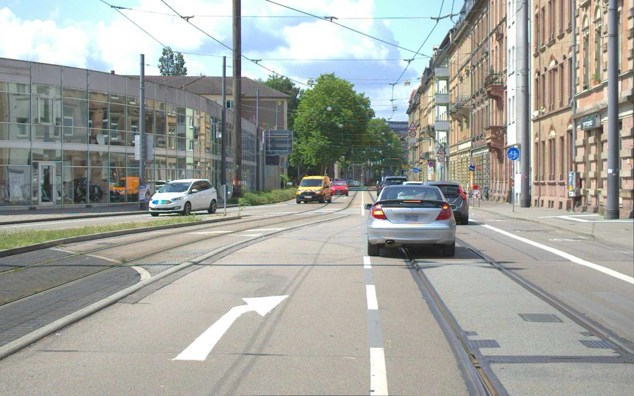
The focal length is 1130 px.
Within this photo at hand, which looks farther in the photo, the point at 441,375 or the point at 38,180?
the point at 38,180

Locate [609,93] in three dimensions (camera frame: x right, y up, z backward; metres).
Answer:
(11.19, 3.78, -42.92)

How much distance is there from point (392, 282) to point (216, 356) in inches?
297

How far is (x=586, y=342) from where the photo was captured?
437 inches

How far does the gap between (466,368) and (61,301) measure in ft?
21.3

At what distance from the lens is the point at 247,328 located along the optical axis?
11736mm

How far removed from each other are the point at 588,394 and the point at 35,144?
48.9m

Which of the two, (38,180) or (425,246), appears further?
(38,180)

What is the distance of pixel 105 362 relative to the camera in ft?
31.2

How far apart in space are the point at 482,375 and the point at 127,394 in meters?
2.90

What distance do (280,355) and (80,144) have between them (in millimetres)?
49045

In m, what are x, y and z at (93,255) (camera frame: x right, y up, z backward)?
(-4.49, -1.25, -22.91)

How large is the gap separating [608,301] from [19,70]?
4346 cm

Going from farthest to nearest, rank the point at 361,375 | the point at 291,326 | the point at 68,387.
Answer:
the point at 291,326 > the point at 361,375 > the point at 68,387

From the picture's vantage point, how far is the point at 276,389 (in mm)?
8377

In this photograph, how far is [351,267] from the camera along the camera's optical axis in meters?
20.2

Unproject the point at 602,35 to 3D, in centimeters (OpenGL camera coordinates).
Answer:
(1131, 622, -4451)

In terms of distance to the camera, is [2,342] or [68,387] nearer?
[68,387]

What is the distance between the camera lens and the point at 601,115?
1758 inches

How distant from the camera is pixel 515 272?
62.8 ft

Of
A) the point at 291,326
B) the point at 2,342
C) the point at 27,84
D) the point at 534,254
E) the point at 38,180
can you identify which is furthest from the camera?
the point at 38,180

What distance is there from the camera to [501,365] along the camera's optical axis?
9.70 metres

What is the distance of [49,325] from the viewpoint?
11668 mm
